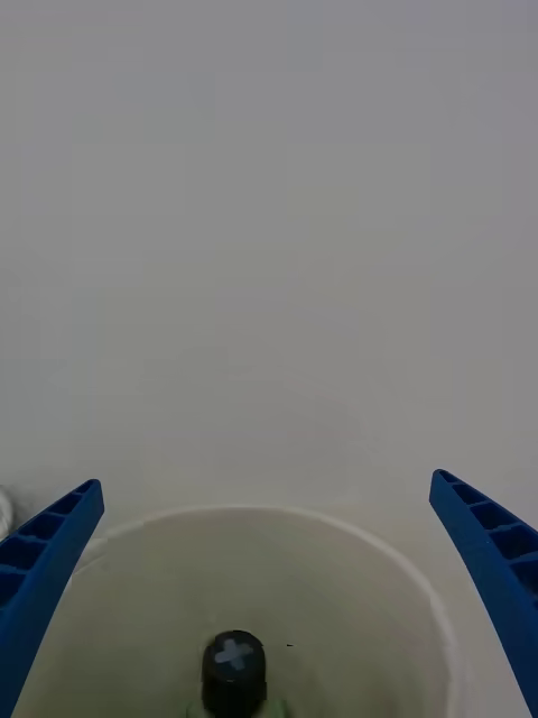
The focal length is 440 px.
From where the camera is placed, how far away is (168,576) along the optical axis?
0.276 meters

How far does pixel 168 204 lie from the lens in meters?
0.287

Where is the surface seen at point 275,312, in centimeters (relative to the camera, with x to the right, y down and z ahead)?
(0.5, -3.0, 28.1)

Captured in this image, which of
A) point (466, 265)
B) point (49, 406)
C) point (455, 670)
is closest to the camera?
point (455, 670)

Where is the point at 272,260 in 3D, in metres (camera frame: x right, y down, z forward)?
(0.003, -0.063, 0.280)

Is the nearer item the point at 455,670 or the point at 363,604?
the point at 455,670

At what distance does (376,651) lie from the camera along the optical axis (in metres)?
0.233

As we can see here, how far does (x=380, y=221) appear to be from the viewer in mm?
277

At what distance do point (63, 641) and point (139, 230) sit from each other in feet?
0.784

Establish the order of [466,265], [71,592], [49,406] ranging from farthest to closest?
[49,406] → [466,265] → [71,592]

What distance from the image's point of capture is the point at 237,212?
0.283m

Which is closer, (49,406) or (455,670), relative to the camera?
(455,670)

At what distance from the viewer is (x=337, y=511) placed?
0.298m

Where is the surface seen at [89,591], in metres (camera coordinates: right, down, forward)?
(-0.099, 0.128, 0.241)

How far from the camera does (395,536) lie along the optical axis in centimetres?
29.9

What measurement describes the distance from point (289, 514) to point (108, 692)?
138 millimetres

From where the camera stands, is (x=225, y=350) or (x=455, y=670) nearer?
(x=455, y=670)

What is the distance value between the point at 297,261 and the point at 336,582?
201 millimetres

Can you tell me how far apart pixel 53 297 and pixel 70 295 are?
0.012 metres

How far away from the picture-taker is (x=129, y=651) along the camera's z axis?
0.814 feet

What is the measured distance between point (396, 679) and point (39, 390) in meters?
0.276

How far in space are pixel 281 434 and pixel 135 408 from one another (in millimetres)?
102

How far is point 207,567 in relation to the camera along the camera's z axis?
0.285 metres
